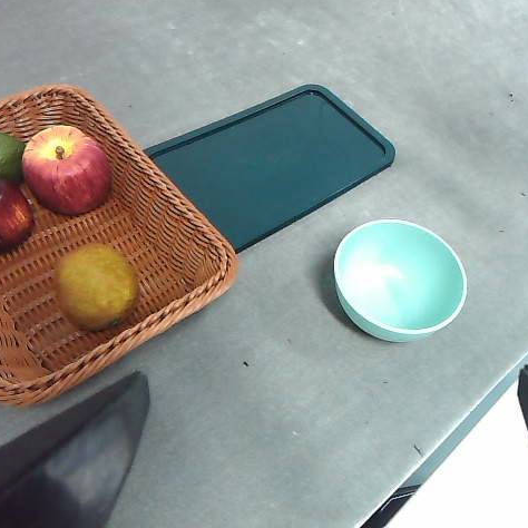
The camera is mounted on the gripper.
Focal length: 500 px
1. Check whether the wicker basket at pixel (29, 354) sits less than 20 in away from the jaw tips. Reply YES or NO.
YES
2. lateral delta fingertips to the bowl at pixel (400, 277)
right 2.5 in
3. Does the end effector need a leftward or rightward shift to align with the red apple at pixel (66, 166)?
left
